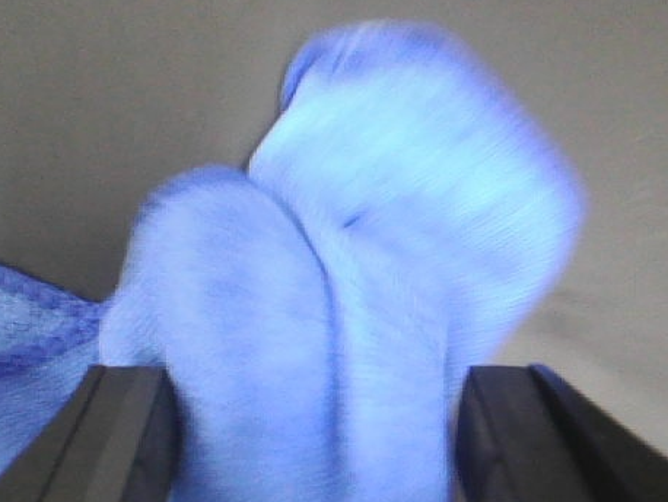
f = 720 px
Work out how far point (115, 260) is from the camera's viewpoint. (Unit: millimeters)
159 mm
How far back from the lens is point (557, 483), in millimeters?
90 mm
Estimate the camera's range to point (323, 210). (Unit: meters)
0.158 m
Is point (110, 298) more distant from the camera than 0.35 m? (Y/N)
N
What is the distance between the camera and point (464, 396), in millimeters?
111 mm
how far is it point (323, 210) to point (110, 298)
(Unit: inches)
2.0 in
